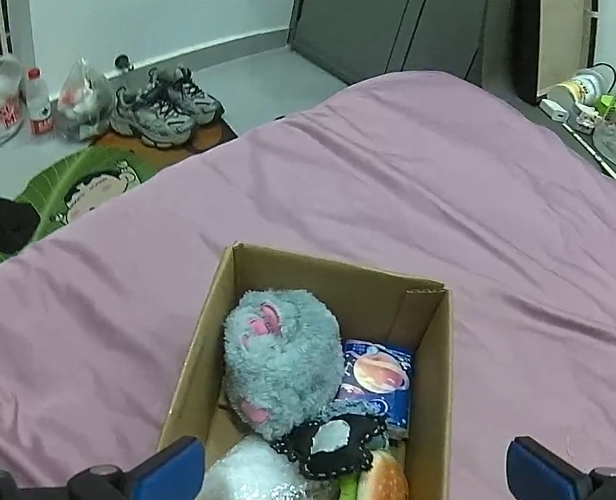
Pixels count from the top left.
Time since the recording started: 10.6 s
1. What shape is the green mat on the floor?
Leaf-shaped
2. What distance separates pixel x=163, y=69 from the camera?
approx. 130.5 cm
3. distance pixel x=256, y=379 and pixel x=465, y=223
approx. 30.6 cm
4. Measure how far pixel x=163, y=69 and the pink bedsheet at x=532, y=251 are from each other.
approx. 114.3 cm
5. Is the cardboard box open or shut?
Open
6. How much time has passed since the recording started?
10.6 s
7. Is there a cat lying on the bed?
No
